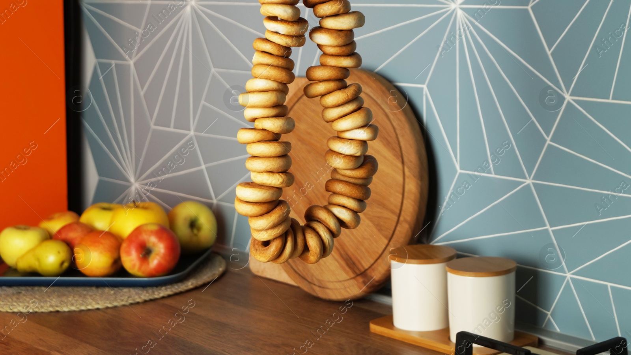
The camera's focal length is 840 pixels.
Q: I need to know which of the red apple near (150, 250) and the wooden canister lid near (422, 254) is farther from the camera.
A: the red apple
Q: Taking depth into account, what's the distance between the surface at (460, 95) and the red apple near (150, 250) in centimeters?
A: 49.3cm
Q: Estimate the camera's range to the yellow apple near (136, 217). (Unit: centimeters)
A: 127.0cm
Q: the ring shaped bagel near (286, 26) or the white ceramic canister near (482, 297) nearer to camera
A: the ring shaped bagel
Q: How far is the green apple near (193, 226) from where the picture was taken in centimeters?
A: 133.2cm
